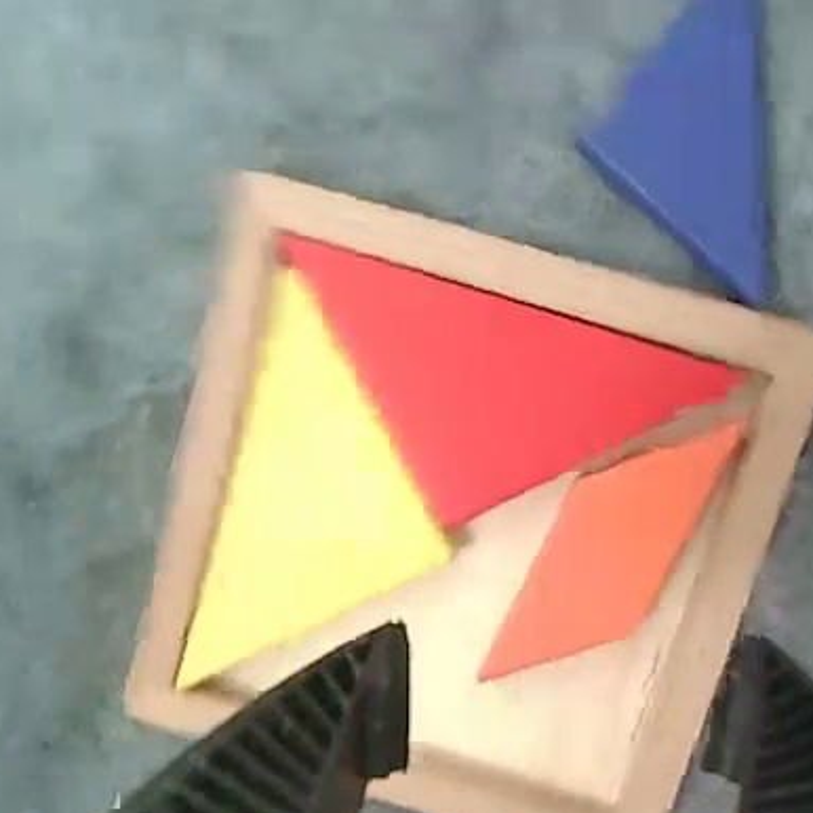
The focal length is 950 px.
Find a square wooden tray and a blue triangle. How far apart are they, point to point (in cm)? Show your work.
Square wooden tray: pixel (521, 281), depth ≈ 18.7 cm
Blue triangle: pixel (700, 137), depth ≈ 17.9 cm
Difference across the image ≈ 4.1 cm
Depth difference = 18.7 − 17.9 = 0.8 cm
Total distance = √(difference across the image² + depth difference²) = √(4.1² + 0.8²) = 4.2 cm
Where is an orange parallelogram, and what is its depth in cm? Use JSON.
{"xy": [616, 552], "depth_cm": 19.4}
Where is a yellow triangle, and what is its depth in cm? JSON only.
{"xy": [312, 508], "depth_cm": 20.0}
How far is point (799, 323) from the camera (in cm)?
18.5
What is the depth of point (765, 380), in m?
0.188
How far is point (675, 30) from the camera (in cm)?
17.7
